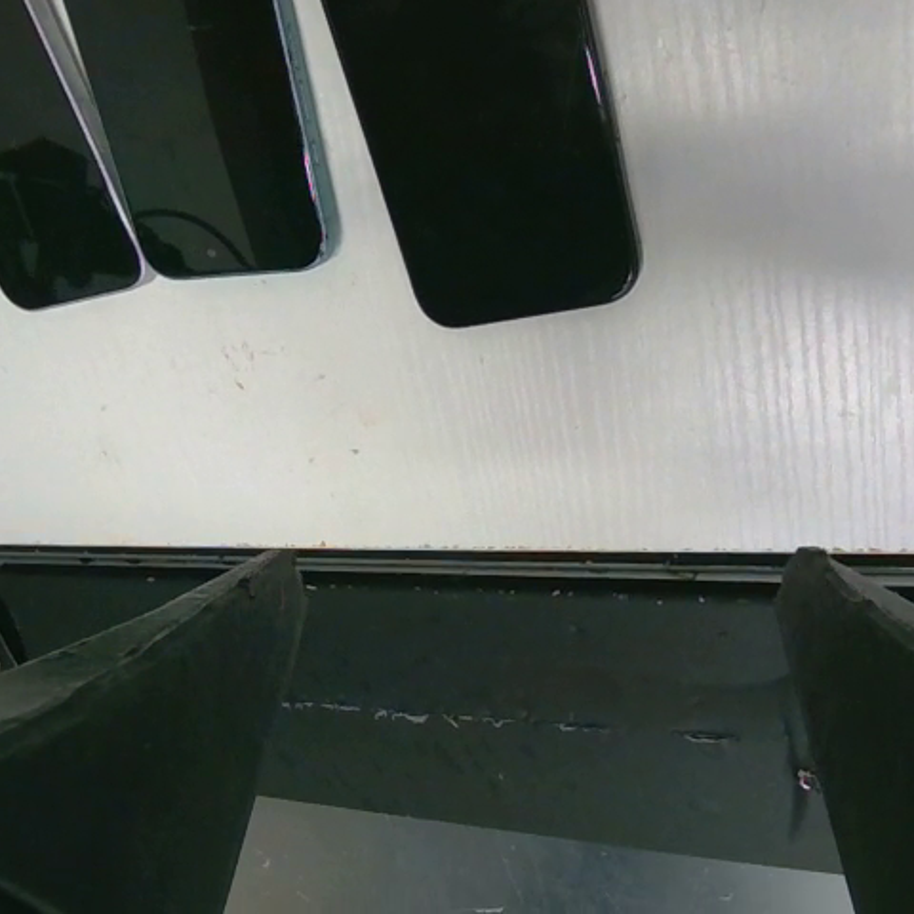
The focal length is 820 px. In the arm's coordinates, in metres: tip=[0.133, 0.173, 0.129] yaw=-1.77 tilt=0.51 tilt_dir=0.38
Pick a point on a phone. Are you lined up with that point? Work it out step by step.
Phone: pixel (484, 103)
Going straight down, the gripper lands at: (660, 359)
Error right in the picture ≈ -0.051 m
Error up in the picture ≈ 0.072 m
Picture right, in the arm's axes = (cos(yaw), sin(yaw)) = (cos(-1.77), sin(-1.77)) = (-0.198, -0.980)
Picture up, in the arm's axes = (-sin(yaw), cos(yaw)) = (0.980, -0.198)
Move = error right * picture right + error up * picture up = -0.051 * (-0.198, -0.980) + 0.072 * (0.980, -0.198) = (0.081, 0.036) m
New position = tip + move = (0.133, 0.173) + (0.081, 0.036) = (0.214, 0.209) m
Length of the move = sqrt(0.081^2 + 0.036^2) = 0.089 m
Lined up (within 0.02 m)? 0.089 >= 0.02, so no
